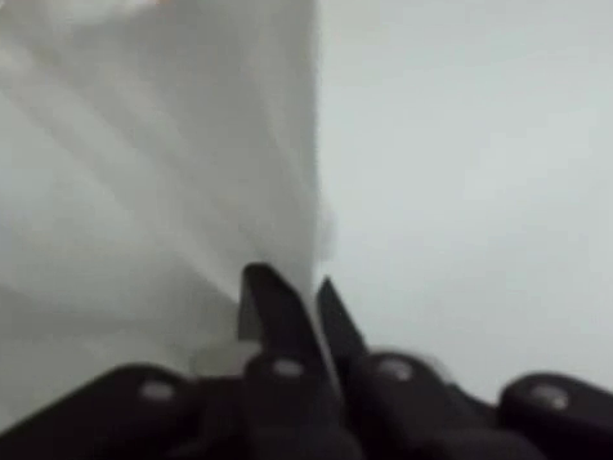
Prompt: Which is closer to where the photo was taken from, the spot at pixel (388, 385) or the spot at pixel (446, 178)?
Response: The spot at pixel (388, 385)

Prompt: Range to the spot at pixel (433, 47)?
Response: 18.4in

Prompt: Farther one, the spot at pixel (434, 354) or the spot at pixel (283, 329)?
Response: The spot at pixel (434, 354)

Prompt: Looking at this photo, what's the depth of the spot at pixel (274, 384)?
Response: 4.9in

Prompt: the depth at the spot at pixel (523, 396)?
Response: 5.1in

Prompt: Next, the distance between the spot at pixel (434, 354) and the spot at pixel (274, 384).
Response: 17.6in

